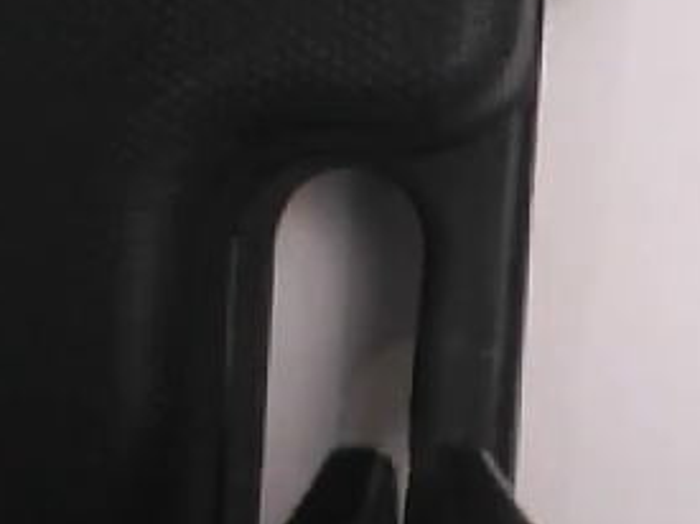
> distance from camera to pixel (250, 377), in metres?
Estimated at 0.184 m.
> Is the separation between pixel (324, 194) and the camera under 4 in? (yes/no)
No.
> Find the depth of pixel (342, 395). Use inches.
Somewhere near 8.2 in.
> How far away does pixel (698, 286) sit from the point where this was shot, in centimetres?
That's 19.9 cm.
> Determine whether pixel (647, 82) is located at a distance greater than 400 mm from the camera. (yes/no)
No.
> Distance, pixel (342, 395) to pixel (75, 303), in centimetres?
I get 6.3 cm.
